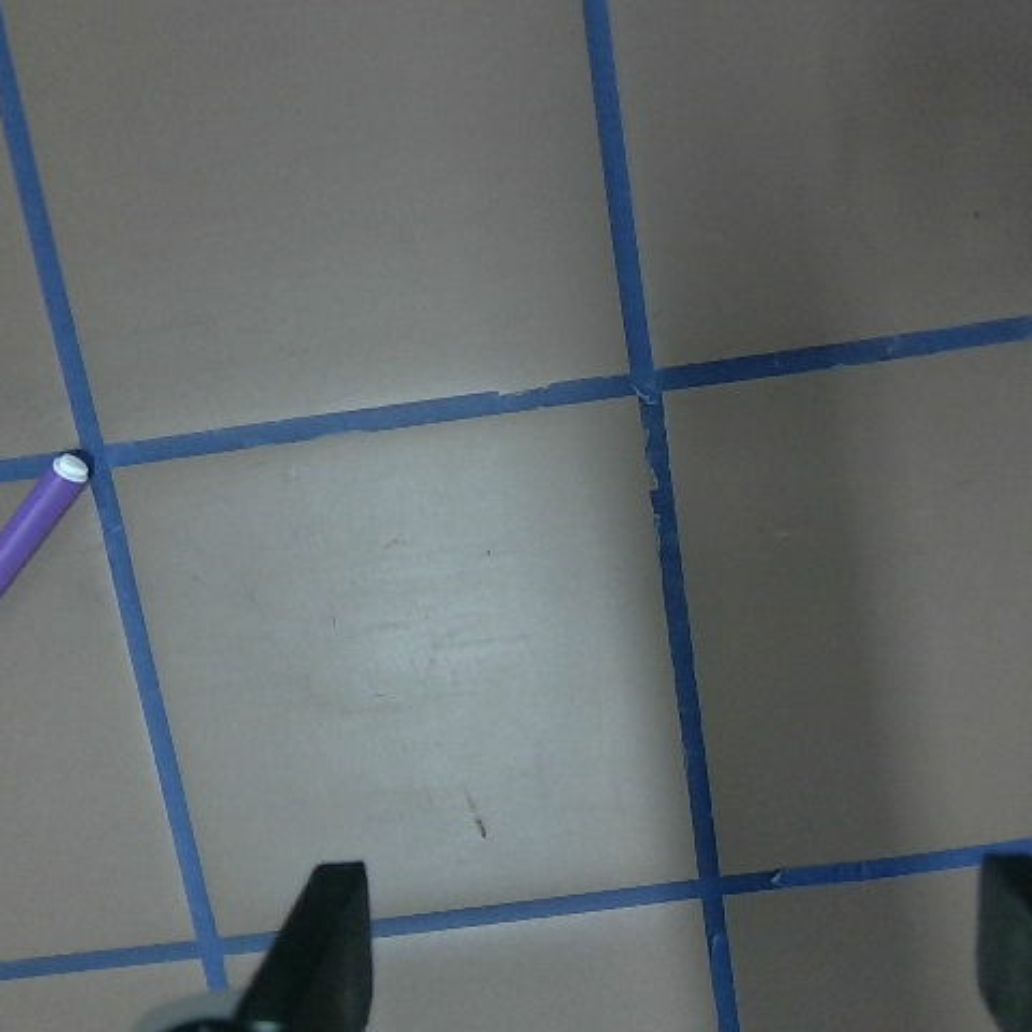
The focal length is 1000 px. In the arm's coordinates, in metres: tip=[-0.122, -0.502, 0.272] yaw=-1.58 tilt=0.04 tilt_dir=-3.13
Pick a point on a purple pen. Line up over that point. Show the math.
Purple pen: at (56, 489)
Spot straight below the gripper: (622, 551)
Error right in the image ≈ -0.238 m
Error up in the image ≈ 0.034 m
Image right, in the arm's axes = (cos(yaw), sin(yaw)) = (cos(-1.58), sin(-1.58)) = (-0.009, -1.000)
Image up, in the arm's axes = (-sin(yaw), cos(yaw)) = (1.000, -0.009)
Move = error right · image right + error up · image up = -0.238 · (-0.009, -1.000) + 0.034 · (1.000, -0.009) = (0.036, 0.238) m
New position = tip + move = (-0.122, -0.502) + (0.036, 0.238) = (-0.086, -0.264) m
Distance to move = √(0.036² + 0.238²) = 0.241 m
Lined up to begin with (within 0.02 m)? 0.241 ≥ 0.02, so no
